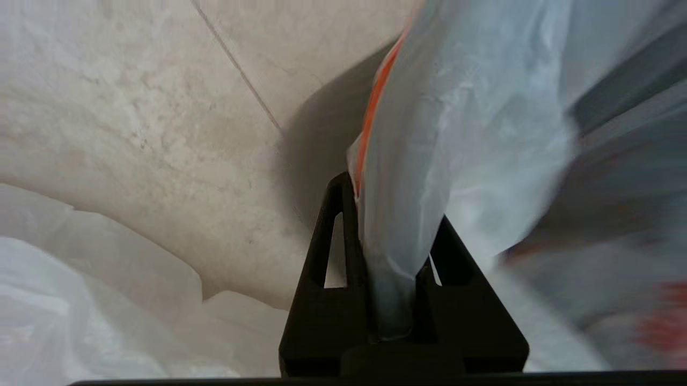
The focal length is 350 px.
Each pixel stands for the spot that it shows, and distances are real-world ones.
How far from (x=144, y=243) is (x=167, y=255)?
28 millimetres

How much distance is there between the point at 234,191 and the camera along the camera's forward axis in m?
0.418

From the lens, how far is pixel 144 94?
0.380 m

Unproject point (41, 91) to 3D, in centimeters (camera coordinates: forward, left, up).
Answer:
(35.5, 30.3, 10.7)

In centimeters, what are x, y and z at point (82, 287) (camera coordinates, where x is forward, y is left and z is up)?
(23.2, 17.1, -6.0)

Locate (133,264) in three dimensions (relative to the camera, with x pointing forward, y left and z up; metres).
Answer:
(0.375, 0.222, -0.072)

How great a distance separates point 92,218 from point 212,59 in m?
0.213

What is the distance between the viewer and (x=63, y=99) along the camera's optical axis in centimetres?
36.1

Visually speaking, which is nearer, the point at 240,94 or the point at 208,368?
the point at 208,368

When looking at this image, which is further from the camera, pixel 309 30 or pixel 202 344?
pixel 309 30

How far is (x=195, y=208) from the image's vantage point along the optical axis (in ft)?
1.338

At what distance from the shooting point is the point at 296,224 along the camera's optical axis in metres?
0.441

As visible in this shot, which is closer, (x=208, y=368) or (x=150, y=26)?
(x=208, y=368)

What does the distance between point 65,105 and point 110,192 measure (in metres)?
0.097

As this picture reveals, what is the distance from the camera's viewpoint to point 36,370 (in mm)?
242

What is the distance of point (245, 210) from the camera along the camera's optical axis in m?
0.424

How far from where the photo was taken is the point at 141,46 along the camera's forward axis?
37.3 cm

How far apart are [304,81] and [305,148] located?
0.256 feet

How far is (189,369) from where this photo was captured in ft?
0.843

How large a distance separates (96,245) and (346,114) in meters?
0.310

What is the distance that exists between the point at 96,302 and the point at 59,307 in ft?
0.076
